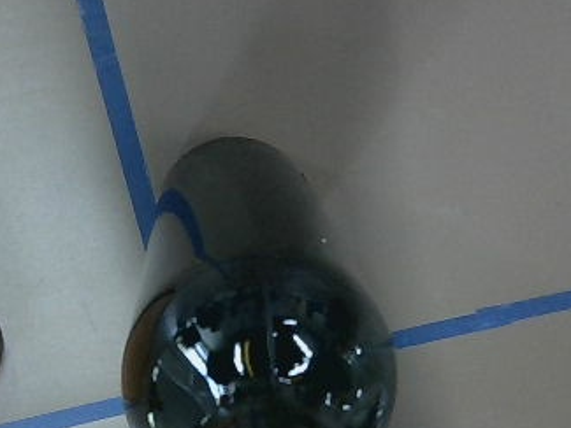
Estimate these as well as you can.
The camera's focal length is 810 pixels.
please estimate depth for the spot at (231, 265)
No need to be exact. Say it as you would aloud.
Twenty-one centimetres
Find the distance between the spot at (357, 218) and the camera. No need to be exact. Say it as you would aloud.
Thirty-seven centimetres
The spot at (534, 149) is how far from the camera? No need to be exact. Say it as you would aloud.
Thirty-seven centimetres
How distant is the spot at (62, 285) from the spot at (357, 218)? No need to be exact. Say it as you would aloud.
Thirteen centimetres
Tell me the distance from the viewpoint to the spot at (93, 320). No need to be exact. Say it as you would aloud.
Thirty-six centimetres
